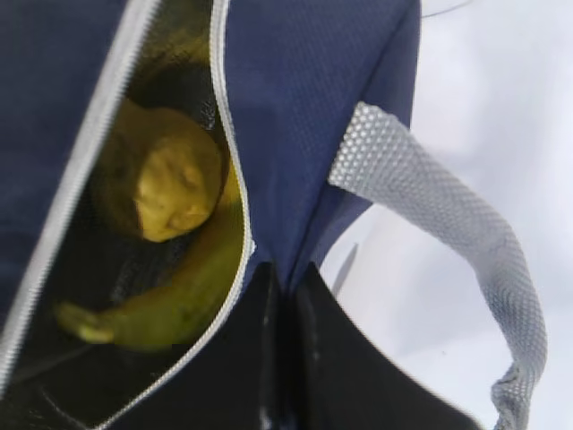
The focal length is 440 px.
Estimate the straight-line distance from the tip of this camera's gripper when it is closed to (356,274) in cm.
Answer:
23.1

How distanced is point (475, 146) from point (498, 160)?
0.020 m

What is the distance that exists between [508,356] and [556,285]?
64 mm

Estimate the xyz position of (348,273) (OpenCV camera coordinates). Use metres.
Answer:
(0.047, 0.059, 0.344)

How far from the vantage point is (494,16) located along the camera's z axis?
1.127 ft

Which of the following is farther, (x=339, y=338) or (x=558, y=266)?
(x=558, y=266)

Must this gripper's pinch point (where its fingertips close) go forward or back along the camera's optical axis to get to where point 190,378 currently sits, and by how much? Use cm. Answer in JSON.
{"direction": "back", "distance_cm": 5.3}

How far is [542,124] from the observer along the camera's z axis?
1.106 feet

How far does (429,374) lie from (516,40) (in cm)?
26.4

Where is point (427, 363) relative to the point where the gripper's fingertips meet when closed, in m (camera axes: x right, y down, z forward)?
(0.106, 0.099, 0.214)

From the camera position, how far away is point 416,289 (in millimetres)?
339

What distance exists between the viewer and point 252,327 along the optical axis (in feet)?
0.276

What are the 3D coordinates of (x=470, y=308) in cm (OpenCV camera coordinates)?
(13.8, 8.3, 33.5)

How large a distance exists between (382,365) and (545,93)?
33.8 cm

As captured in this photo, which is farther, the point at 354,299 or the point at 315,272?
the point at 354,299

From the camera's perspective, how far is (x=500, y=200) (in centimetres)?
33.8

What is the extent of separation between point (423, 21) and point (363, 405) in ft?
1.137

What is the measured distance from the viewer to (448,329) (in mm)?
335

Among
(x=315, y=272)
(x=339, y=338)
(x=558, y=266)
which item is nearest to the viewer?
(x=339, y=338)

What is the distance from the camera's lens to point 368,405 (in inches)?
2.37

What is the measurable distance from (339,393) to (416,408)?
0.011 m

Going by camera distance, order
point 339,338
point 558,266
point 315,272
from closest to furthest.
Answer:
point 339,338 < point 315,272 < point 558,266

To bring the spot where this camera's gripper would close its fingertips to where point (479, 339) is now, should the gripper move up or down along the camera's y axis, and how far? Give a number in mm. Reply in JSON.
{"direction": "down", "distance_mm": 81}

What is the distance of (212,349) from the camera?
77 millimetres

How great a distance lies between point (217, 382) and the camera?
0.219 feet

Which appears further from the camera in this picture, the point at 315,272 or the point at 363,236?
the point at 363,236

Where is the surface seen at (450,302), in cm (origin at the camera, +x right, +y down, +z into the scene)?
(12.3, 7.9, 33.6)
